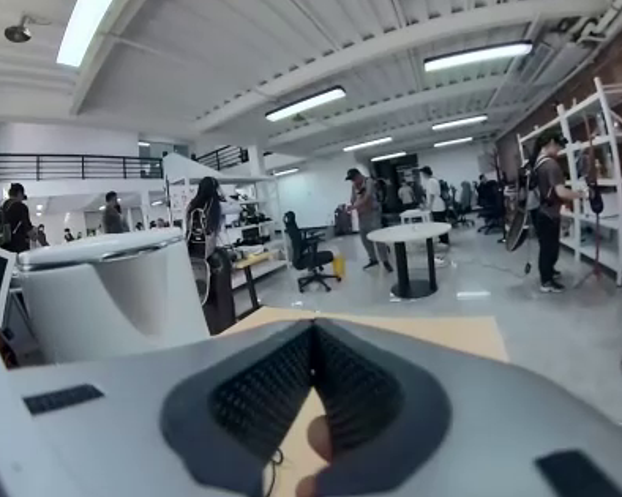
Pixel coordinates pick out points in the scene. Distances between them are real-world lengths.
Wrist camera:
distance from the spot at pixel (376, 18) to the spot at pixel (314, 273) is roughly 3.25 m
The depth of the spot at pixel (515, 322) is 1.70 m.
Judging by eye, the spot at pixel (294, 73) is 2.32 m from the camera.
Between the spot at pixel (376, 18) and the spot at pixel (313, 210), the nearer to the camera turns out to be the spot at pixel (376, 18).
Looking through the camera, the spot at pixel (314, 273) is about 3.55 m away.
The estimated depth of the spot at pixel (463, 16) from the camera is 1.33 m.
